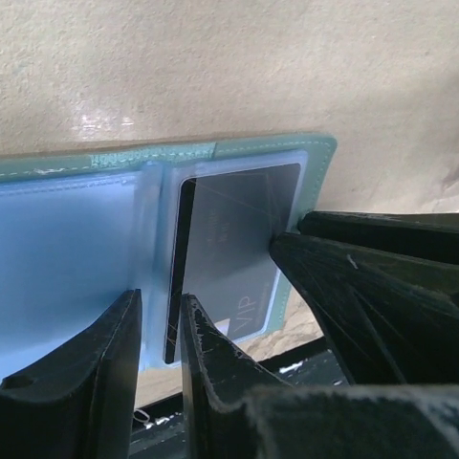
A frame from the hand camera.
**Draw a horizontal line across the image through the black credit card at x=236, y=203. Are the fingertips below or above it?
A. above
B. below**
B.

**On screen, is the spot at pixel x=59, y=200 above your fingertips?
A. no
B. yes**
B.

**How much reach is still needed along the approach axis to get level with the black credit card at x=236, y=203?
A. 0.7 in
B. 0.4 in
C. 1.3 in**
C.

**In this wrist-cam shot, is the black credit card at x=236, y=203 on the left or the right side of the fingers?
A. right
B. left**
A.

